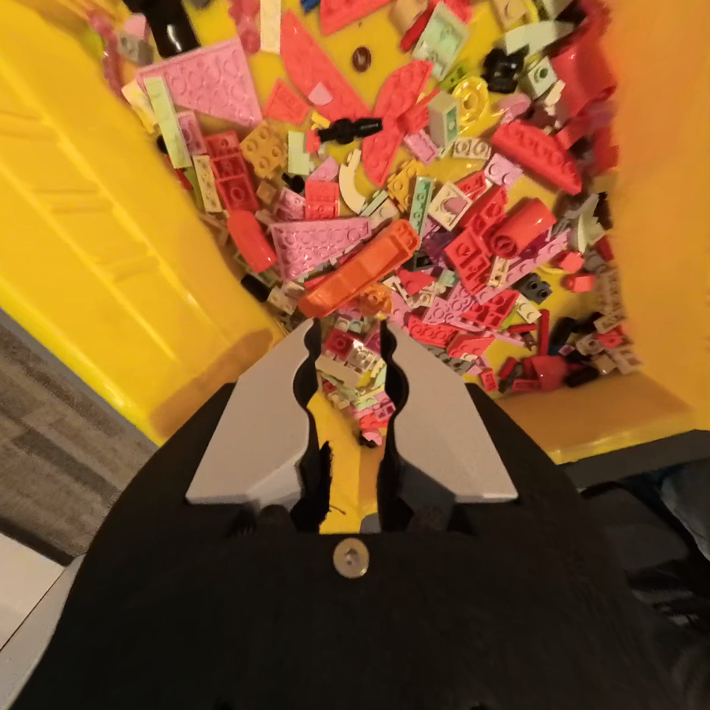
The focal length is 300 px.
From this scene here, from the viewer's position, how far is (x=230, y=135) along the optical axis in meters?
0.126

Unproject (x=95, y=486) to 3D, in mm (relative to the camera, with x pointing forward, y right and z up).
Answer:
(1427, -1243, -631)

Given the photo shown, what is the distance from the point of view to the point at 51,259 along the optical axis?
8.2cm

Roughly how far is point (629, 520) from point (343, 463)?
46.4 centimetres

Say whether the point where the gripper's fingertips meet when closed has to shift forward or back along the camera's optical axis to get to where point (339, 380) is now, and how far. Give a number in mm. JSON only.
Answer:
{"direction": "forward", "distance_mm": 27}

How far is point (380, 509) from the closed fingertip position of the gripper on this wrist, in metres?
0.115

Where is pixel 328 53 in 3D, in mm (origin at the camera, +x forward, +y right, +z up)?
(116, -10, 117)

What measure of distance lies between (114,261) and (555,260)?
186 mm

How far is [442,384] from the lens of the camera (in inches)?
3.75

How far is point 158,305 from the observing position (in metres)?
0.107

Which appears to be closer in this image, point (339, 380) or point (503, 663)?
point (503, 663)

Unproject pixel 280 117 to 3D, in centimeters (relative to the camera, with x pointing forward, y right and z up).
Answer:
(12.3, -3.1, 9.8)

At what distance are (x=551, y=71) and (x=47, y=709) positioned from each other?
0.654ft

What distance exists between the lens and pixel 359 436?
212 millimetres

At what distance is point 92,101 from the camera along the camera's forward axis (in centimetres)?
11.1

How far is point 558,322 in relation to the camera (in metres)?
0.165

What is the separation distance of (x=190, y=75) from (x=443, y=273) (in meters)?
0.132

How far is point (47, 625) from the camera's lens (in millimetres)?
1468

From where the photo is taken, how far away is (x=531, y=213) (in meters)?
0.128

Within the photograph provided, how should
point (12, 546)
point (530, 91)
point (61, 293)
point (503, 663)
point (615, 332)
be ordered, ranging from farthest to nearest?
point (12, 546), point (615, 332), point (530, 91), point (61, 293), point (503, 663)

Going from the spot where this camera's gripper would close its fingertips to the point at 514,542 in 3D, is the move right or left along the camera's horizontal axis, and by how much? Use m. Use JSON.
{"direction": "right", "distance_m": 0.030}

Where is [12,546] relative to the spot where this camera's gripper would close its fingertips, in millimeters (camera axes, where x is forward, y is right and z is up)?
(1439, -1828, -1037)

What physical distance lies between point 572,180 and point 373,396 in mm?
144

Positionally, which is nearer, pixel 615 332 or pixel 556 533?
pixel 556 533

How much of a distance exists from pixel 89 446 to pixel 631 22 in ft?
5.902

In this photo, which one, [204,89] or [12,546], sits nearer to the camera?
[204,89]

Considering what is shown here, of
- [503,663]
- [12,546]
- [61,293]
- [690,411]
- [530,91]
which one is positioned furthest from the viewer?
[12,546]
